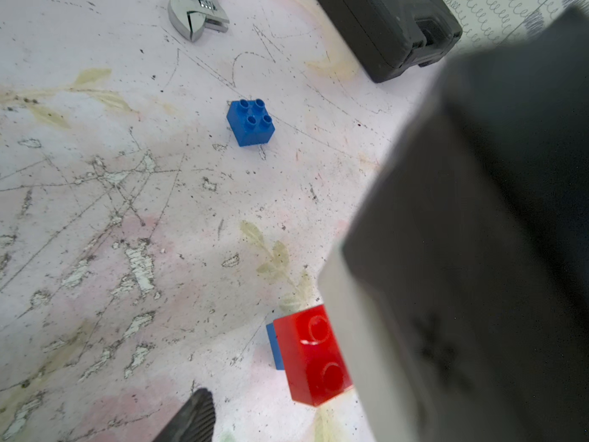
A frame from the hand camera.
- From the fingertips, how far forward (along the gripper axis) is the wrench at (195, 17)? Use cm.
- The along-axis distance from the fingertips to the wrench at (195, 17) works out to 27.2 centimeters.
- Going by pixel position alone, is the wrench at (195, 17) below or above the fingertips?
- The wrench at (195, 17) appears above the fingertips in the photo.
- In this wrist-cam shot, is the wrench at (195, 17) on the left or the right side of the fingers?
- To grasp the wrench at (195, 17), the jaws have to slide left.
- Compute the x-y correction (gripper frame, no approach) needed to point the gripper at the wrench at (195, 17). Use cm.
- To center the wrench at (195, 17) on the tool axis, the gripper moves 10.5 centimeters left and 14.3 centimeters up.
